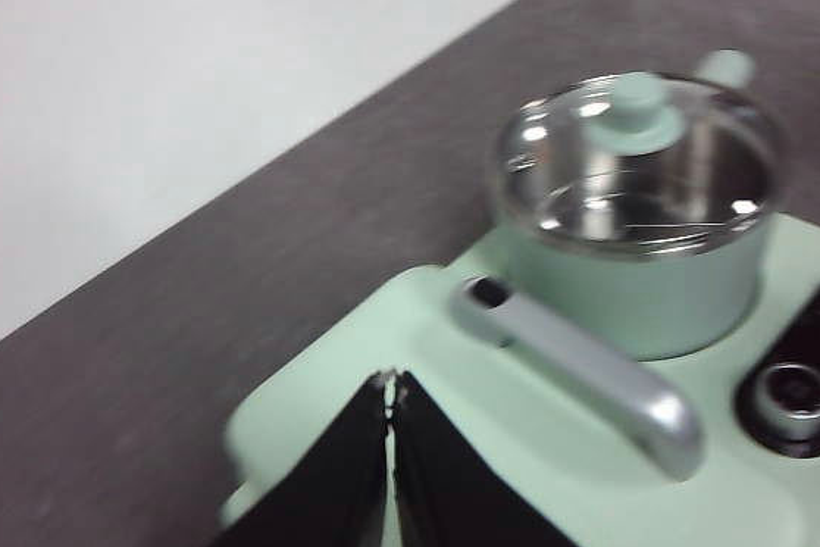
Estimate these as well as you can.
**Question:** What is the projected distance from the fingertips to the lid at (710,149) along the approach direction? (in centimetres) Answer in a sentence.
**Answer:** To be level with the lid at (710,149), the gripper must still advance 30.3cm.

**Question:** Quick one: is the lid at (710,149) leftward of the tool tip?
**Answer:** No.

